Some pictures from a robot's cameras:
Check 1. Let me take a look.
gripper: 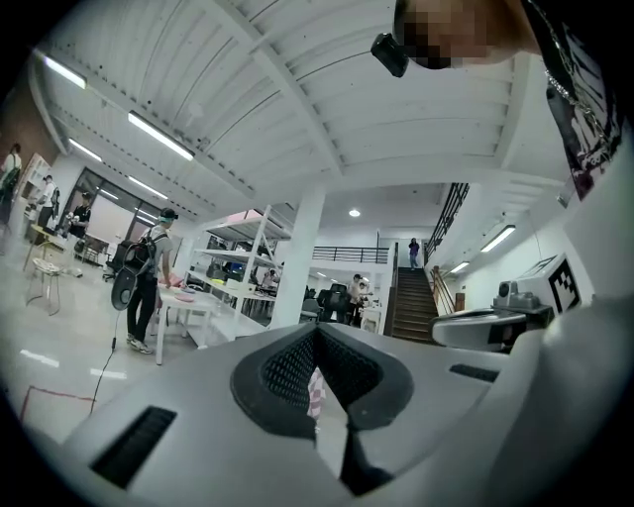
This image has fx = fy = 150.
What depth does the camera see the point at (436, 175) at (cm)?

Roughly 130 centimetres.

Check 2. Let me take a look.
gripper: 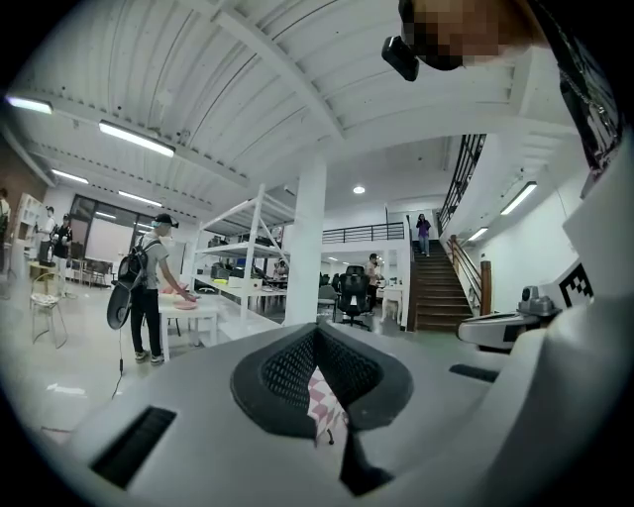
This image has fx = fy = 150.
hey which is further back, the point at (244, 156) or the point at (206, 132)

The point at (244, 156).

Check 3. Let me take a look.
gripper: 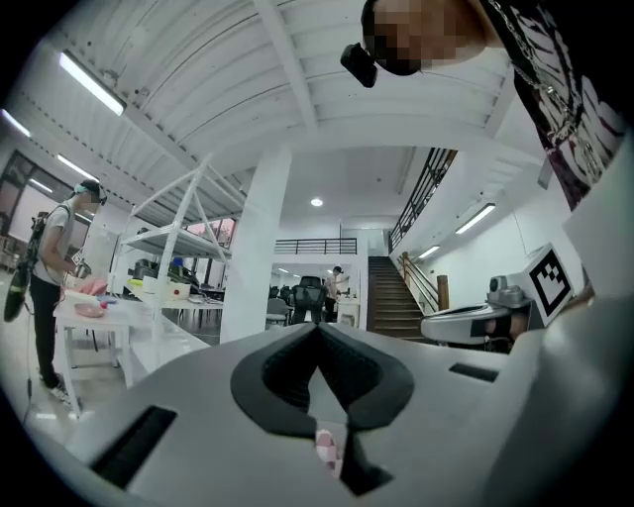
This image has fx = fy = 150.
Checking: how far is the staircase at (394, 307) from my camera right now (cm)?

Roughly 314 centimetres.

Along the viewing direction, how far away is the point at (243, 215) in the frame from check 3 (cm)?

Roughly 111 centimetres.

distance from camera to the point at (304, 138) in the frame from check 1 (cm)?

Roughly 158 centimetres.

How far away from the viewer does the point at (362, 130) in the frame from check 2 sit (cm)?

Roughly 135 centimetres.

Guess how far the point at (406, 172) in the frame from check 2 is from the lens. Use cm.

Roughly 545 centimetres.

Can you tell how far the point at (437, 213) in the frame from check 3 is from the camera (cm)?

Roughly 236 centimetres.

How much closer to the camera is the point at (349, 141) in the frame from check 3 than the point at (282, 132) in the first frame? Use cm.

27 centimetres.

